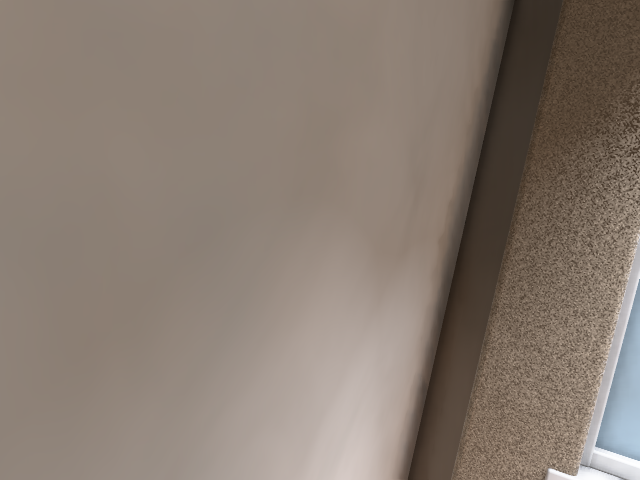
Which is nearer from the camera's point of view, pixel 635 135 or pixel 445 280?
pixel 635 135

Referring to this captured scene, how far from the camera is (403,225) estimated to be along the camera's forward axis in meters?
1.04

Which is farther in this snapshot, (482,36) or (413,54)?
(482,36)

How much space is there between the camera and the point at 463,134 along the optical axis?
136.9 centimetres

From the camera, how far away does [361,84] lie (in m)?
0.70

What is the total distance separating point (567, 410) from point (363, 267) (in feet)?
2.69

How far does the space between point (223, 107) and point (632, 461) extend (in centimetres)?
144.9

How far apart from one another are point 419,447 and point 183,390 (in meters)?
1.47

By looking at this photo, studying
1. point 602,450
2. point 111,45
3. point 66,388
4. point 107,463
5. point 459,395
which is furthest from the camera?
point 459,395

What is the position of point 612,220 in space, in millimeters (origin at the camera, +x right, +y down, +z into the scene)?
(693, -46, 1306)

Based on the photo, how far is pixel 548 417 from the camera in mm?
1378

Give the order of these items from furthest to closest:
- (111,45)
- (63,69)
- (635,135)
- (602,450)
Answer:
1. (602,450)
2. (635,135)
3. (111,45)
4. (63,69)

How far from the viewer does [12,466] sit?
1.093ft

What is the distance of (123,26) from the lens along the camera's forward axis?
1.101 feet

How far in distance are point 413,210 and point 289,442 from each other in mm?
523

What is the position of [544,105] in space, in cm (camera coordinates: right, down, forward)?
(55.3, -33.2, 135.8)

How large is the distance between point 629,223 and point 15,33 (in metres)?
1.34

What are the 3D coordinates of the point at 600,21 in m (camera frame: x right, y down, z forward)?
(0.663, -0.516, 1.302)

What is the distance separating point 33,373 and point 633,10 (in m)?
1.44

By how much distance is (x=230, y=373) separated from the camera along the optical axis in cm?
55.5

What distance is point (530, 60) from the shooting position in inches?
63.27

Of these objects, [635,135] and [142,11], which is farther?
[635,135]

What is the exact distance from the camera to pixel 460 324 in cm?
171.4
